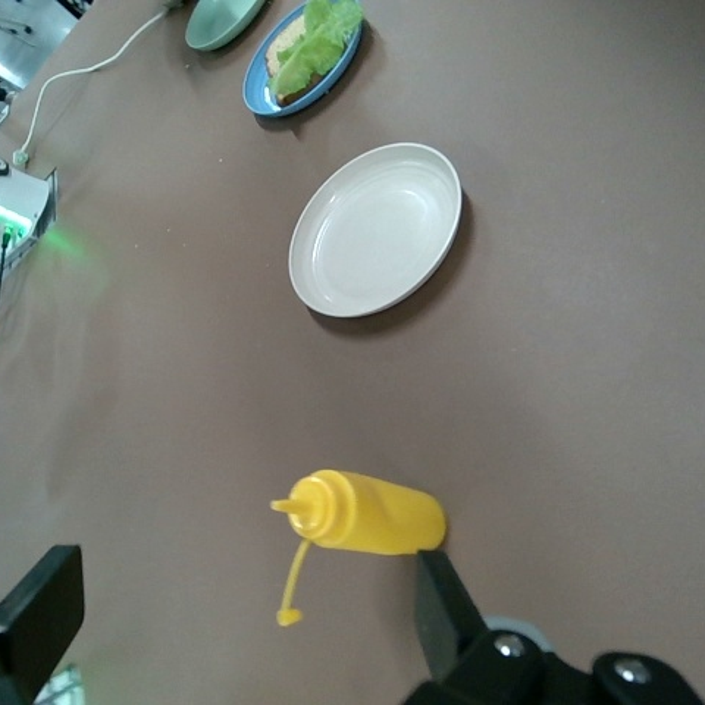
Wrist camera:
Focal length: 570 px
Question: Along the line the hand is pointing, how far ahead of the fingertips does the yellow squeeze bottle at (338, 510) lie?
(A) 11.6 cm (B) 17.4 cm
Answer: B

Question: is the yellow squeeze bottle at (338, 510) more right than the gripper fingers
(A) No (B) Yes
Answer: B

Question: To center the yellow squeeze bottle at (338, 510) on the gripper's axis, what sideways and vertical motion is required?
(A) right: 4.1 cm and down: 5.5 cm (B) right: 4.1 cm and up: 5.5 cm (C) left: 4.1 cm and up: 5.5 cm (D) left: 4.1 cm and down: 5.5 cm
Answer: A

